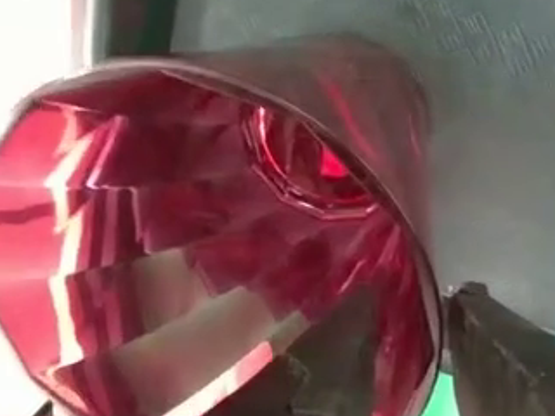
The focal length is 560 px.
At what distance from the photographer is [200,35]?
214 millimetres

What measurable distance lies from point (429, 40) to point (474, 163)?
47mm

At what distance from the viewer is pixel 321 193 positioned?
0.598ft

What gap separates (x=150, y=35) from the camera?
215mm

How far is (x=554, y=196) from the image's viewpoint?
0.621 ft

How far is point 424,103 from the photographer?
0.190 metres

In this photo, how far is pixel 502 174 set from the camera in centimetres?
19.3

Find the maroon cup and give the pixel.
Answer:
(208, 229)

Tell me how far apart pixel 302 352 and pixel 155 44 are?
172 millimetres

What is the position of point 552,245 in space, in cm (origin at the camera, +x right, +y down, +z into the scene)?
(10.2, 1.4, 19.7)

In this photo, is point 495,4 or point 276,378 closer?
point 276,378

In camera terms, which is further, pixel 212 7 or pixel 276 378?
pixel 212 7

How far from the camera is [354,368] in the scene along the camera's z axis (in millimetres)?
72

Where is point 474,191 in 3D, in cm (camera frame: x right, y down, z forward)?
(7.3, -0.6, 20.0)

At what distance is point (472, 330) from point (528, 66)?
0.412 ft

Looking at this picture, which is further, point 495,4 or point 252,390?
point 495,4

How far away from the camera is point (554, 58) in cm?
17.1

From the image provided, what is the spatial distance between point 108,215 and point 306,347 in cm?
7.7
